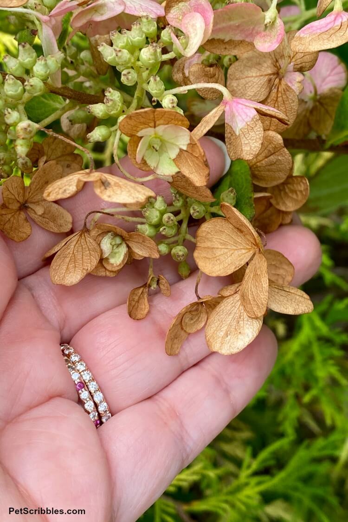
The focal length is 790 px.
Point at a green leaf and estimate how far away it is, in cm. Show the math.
Position in the image: (239, 186)
Edges: (231, 162), (249, 220)
Apparent size = √((249 − 231)² + (220 − 162)²) = 61 px
Actual size ≈ 1.5 cm
Distance = focal length × actual size / apparent size = 790 × 1.5 / 61 = 19.4 cm
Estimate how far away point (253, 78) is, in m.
0.179
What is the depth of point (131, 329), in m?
0.219
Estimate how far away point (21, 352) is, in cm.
20.4
